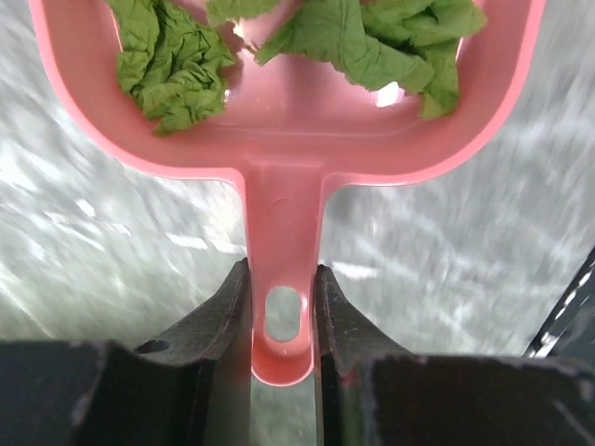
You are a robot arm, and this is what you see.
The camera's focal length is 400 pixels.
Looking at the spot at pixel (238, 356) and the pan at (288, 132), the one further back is the pan at (288, 132).
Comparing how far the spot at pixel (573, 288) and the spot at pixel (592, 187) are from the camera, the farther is the spot at pixel (573, 288).
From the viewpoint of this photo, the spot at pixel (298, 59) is 14.8 centimeters away.
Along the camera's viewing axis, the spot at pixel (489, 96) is 12.1 centimeters out.
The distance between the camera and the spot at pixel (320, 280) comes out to 12.9 centimeters.
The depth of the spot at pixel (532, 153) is 17.7 centimeters.
